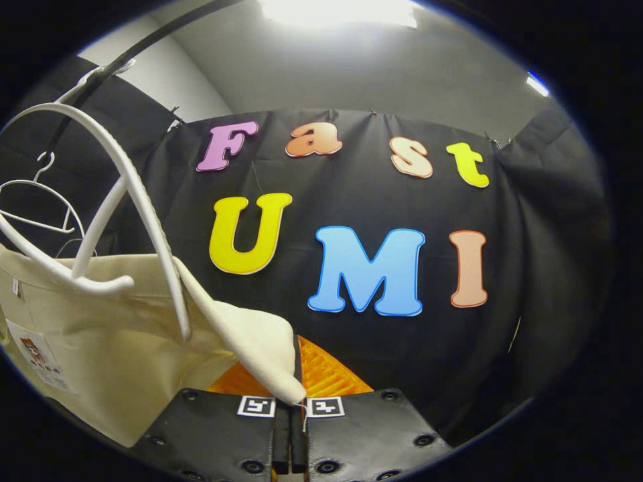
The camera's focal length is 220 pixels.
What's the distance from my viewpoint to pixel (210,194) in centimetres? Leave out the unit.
71.6
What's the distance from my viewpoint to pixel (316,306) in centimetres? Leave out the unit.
56.7
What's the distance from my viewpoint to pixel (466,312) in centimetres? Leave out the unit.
53.8
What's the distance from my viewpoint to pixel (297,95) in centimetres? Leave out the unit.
179.9
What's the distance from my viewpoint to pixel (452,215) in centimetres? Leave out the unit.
64.4
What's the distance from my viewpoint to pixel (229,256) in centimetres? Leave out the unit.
62.3
